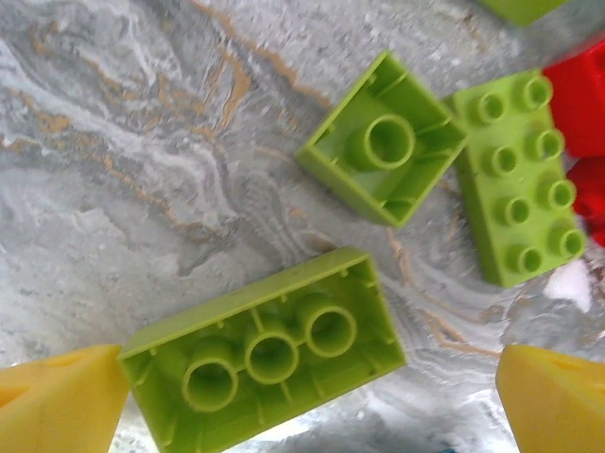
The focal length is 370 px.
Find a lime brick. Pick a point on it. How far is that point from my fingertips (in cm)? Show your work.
Where the fingertips would meet: pixel (312, 366), depth: about 9.3 cm
Lime brick: pixel (236, 365), depth: about 9.1 cm
Ahead = object depth - fingertip depth = 9.1 - 9.3 = -0.2 cm
Right of the fingertips: about -1.9 cm
Down from the fingertips: about -0.1 cm
Distance = sqrt(ahead^2 + right^2 + down^2) = sqrt((-0.2)^2 + (-1.9)^2 + (-0.1)^2) = 1.9 cm
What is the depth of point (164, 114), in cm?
10.2
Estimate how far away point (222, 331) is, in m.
0.099
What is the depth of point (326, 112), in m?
0.111
